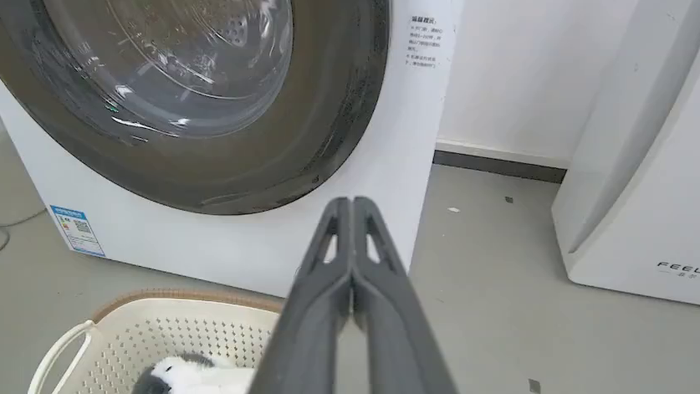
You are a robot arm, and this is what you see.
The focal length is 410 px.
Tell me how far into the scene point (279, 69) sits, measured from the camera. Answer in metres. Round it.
0.46 meters
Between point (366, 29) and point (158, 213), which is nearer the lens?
point (366, 29)
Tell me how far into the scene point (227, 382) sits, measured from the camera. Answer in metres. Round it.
0.48 meters
